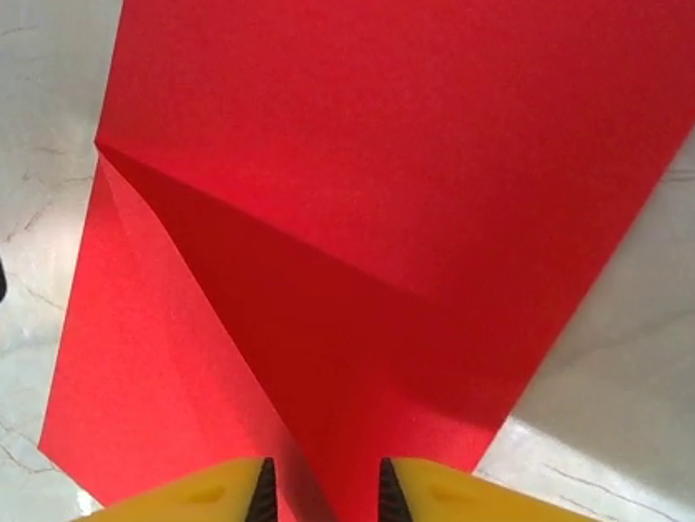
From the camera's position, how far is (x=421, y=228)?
104 millimetres

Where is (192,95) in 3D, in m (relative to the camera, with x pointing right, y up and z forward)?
(-0.029, 0.031, 0.119)

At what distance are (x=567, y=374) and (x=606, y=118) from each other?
0.038 m

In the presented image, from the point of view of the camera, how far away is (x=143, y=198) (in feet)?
0.428

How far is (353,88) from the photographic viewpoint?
0.103m

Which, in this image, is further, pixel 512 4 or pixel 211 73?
pixel 211 73

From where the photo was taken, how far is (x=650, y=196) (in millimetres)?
89

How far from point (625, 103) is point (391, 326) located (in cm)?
5.0

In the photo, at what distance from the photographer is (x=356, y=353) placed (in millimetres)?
116

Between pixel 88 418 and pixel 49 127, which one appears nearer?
pixel 49 127

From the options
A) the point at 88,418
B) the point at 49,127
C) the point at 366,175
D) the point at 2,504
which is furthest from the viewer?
the point at 2,504

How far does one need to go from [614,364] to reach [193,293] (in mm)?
78

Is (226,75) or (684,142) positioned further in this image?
(226,75)

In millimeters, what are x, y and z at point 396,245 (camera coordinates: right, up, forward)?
(8, 3, 107)

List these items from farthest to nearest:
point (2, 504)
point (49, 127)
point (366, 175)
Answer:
point (2, 504)
point (49, 127)
point (366, 175)

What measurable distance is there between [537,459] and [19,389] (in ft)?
0.442

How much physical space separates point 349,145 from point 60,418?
11.3 cm

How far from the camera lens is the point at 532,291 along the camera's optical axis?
9.9 centimetres

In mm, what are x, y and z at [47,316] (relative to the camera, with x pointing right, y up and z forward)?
(-74, -14, 157)

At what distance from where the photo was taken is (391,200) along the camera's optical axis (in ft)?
0.345

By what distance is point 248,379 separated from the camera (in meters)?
0.130

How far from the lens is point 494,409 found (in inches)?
4.20
